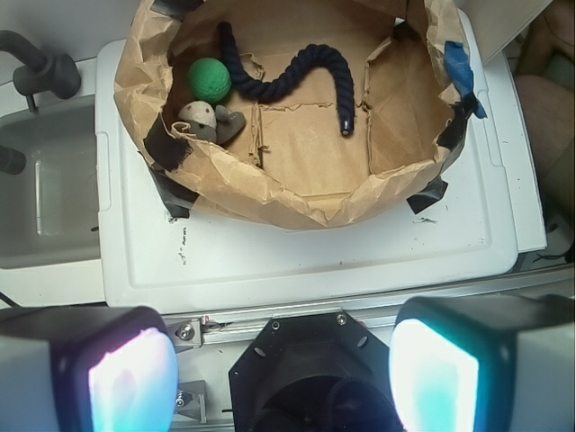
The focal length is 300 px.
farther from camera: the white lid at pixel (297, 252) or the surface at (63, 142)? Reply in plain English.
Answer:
Seen from the camera, of the white lid at pixel (297, 252) and the surface at (63, 142) the further one is the surface at (63, 142).
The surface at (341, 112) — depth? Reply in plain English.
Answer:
From the viewpoint of this photo, the surface at (341, 112) is 29.0 cm away.
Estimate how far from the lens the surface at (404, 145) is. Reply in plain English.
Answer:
The camera is separated from the surface at (404, 145) by 28.6 cm.
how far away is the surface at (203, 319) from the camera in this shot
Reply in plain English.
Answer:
Measured from the camera, the surface at (203, 319) is 28.8 cm away.
